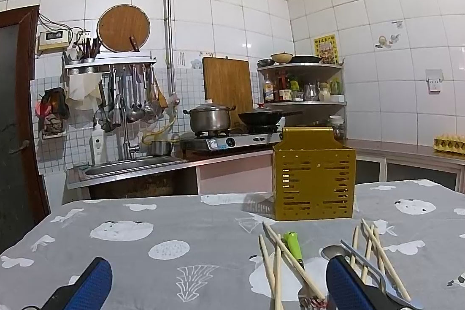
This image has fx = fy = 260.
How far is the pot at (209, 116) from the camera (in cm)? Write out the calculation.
Actual size ≈ 17.5 cm
Opposite edges: (208, 102), (210, 131)
Size in the image = √((210 − 208)² + (131 − 102)²) = 29 px
Depth = focal length × actual size / size in the image = 260 × 17.5 / 29 = 156.9 cm
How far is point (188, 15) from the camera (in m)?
1.673
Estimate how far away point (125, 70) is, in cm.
147.5
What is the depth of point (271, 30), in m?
2.115
